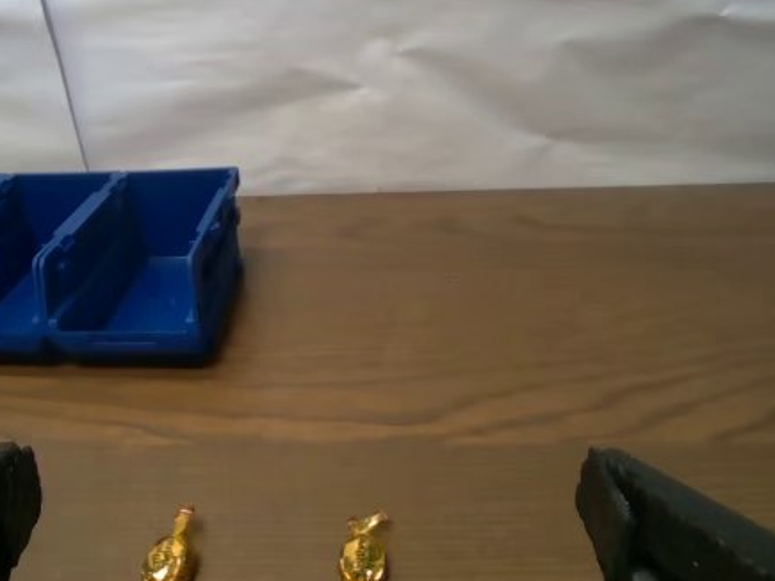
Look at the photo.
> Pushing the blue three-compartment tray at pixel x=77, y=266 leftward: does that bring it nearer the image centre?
No
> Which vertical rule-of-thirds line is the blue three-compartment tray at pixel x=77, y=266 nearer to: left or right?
Left
